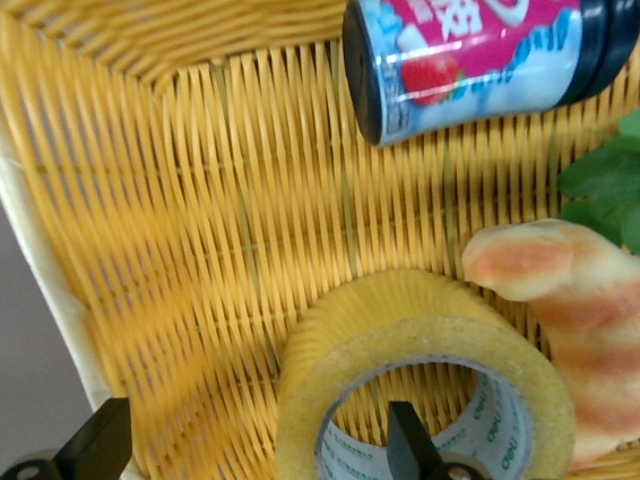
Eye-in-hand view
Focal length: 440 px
Asked which side of the striped croissant toy at x=572, y=307 the tape at x=425, y=340 is on, which answer would be the truth, left or right?
a: left
b: right
a

If the tape at x=425, y=340 is the target, which direction of camera turn would worsen the aim, right or left?
a: left
b: right
a

Sweeping sideways from the photo's centre, which direction gets you to the striped croissant toy at x=572, y=307 before you hit the edge, right or left?
a: right
b: left
a

